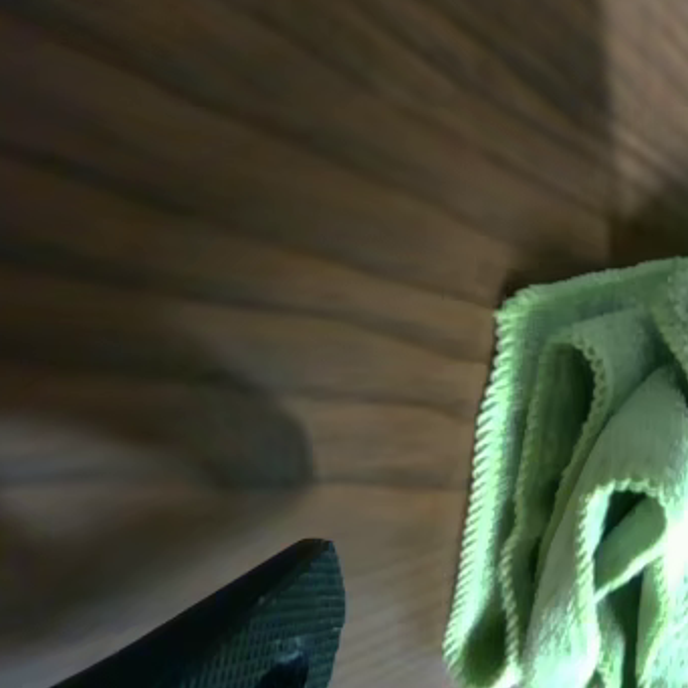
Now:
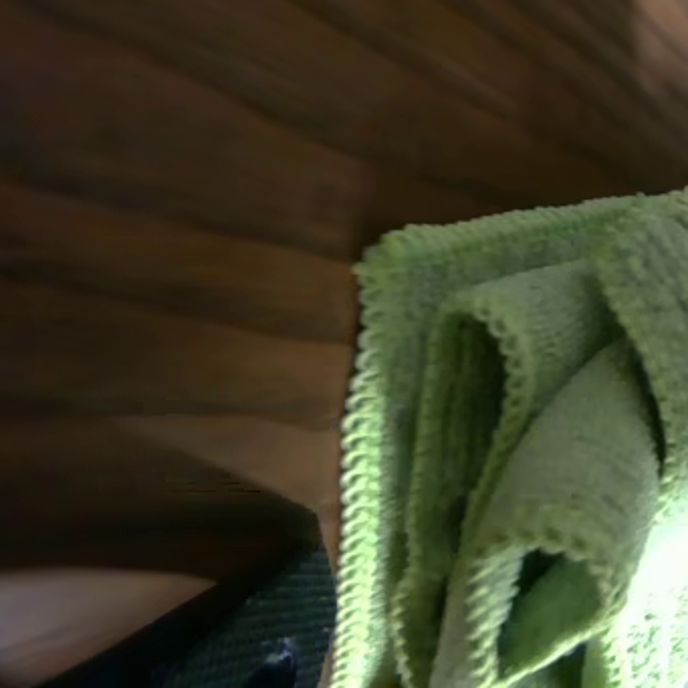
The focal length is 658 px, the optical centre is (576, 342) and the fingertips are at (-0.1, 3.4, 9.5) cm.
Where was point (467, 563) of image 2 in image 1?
[580, 501]
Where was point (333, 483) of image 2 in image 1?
[467, 462]
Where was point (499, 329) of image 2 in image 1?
[590, 354]
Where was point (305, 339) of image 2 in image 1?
[461, 360]
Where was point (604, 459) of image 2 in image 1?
[663, 438]
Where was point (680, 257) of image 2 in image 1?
out of view
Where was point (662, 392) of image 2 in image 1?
out of view
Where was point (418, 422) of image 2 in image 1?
[528, 420]
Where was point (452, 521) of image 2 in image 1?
[548, 494]
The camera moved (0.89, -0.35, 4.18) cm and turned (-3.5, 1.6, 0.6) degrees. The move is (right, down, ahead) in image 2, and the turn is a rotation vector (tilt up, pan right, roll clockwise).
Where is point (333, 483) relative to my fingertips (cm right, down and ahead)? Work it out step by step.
In image 1: (467, 462)
Lens distortion: small
With the camera's turn undone = (467, 462) rotated by (3.5, -1.6, -0.6) degrees = (450, 423)
Parallax in x = 450 - 333 = 117 px
Pixels from centre = 450 - 576 = -126 px
Depth = (focal length · move right - pixels from centre · move ahead) / parallax = (658 · 0.89 - (-126) · 4.18) / 117 = (585.62 - (-526.68)) / 117 = 1112.3 / 117 = 9.5 cm
Right of the camera = (x - centre x) · depth / focal length = (333 - 576) · 9.5 / 658 = -3.5 cm
Down from the camera = (y - centre y) · depth / focal length = (483 - 342) · 9.5 / 658 = 2.0 cm
From the fingertips = (right, down, depth) - fingertips = (-3.5, 2.0, 9.5) - (-0.1, 3.4, 9.5) = (-3.4, -1.4, 0.0) cm
Between the fingers? maybe
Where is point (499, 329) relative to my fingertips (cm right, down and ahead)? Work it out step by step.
In image 1: (590, 354)
Lens distortion: small
With the camera's turn undone = (590, 354) rotated by (3.5, -1.6, -0.6) degrees = (572, 314)
Parallax in x = 572 - 499 = 73 px
Pixels from centre = 572 - 576 = -4 px
Depth = (focal length · move right - pixels from centre · move ahead) / parallax = (658 · 0.89 - (-4) · 4.18) / 73 = (585.62 - (-16.72)) / 73 = 602.34 / 73 = 8.3 cm
Right of the camera = (x - centre x) · depth / focal length = (499 - 576) · 8.3 / 658 = -1.0 cm
Down from the camera = (y - centre y) · depth / focal length = (329 - 342) · 8.3 / 658 = -0.2 cm
From the fingertips = (right, down, depth) - fingertips = (-1.0, -0.2, 8.3) - (-0.1, 3.4, 9.5) = (-0.9, -3.6, -1.2) cm
Between the fingers? no
